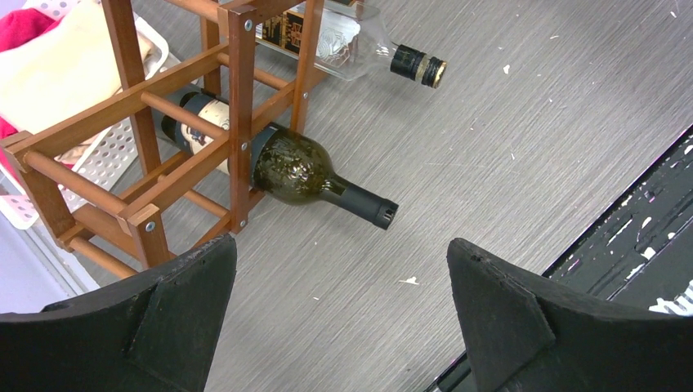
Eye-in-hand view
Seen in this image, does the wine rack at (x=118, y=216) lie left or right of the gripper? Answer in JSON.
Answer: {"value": "left"}
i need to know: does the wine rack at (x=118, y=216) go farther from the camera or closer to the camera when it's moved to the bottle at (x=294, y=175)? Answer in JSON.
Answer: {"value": "farther"}
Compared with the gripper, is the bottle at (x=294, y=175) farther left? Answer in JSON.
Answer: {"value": true}
